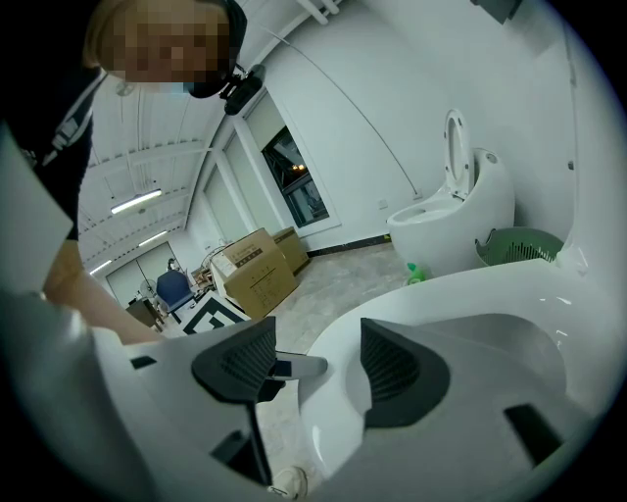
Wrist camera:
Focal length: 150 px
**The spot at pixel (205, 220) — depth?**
~377.7 centimeters

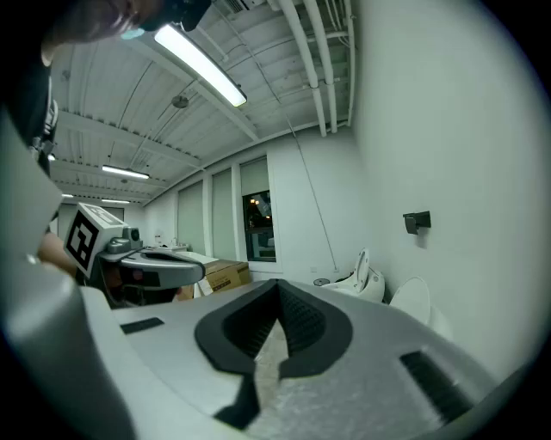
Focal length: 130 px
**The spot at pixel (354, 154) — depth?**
~171.3 centimeters

